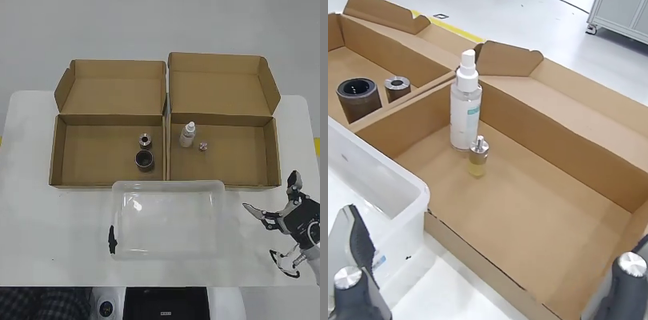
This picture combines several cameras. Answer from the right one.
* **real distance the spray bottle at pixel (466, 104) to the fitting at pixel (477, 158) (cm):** 7
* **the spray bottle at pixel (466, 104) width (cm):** 4
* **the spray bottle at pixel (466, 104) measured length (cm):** 14
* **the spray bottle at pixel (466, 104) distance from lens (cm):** 32
